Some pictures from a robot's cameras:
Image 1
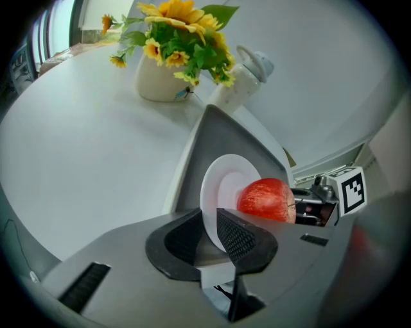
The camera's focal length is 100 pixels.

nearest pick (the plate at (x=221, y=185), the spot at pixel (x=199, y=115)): plate at (x=221, y=185)
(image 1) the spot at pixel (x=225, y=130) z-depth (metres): 0.201
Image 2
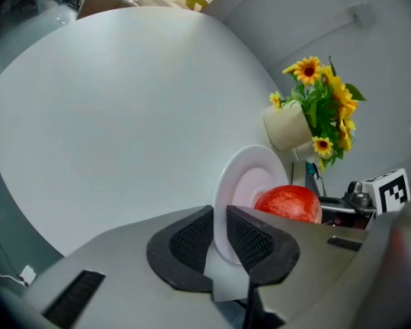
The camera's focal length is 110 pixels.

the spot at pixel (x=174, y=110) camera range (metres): 0.106
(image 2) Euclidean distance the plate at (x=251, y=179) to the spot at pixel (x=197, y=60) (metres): 0.191
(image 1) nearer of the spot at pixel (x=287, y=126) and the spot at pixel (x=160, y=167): spot at pixel (x=160, y=167)
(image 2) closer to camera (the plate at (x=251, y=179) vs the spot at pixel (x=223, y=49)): plate at (x=251, y=179)
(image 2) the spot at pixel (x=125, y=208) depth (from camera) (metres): 0.074
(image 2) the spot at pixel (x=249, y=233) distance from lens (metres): 0.076
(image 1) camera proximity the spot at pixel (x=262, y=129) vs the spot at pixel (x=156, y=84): spot at pixel (x=156, y=84)
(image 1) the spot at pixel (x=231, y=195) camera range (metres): 0.144
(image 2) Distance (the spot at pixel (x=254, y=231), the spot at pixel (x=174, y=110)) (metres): 0.124
